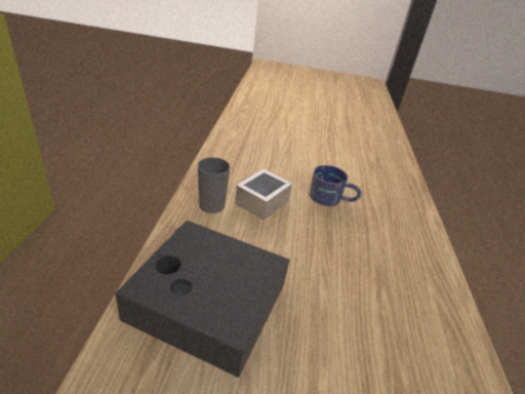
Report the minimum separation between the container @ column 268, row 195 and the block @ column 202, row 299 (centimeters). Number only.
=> 13.2
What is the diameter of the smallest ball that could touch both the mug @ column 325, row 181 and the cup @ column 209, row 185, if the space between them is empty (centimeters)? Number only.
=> 18.3
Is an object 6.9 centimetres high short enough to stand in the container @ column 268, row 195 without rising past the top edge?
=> nope
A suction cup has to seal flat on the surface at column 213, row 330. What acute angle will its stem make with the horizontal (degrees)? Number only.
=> 89
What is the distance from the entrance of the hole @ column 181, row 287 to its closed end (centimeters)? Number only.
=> 0.9
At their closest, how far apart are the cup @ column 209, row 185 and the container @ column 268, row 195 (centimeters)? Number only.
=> 1.8
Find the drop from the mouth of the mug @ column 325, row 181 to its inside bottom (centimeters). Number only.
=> 5.7
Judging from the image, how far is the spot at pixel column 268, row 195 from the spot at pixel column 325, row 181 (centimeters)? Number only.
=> 14.3
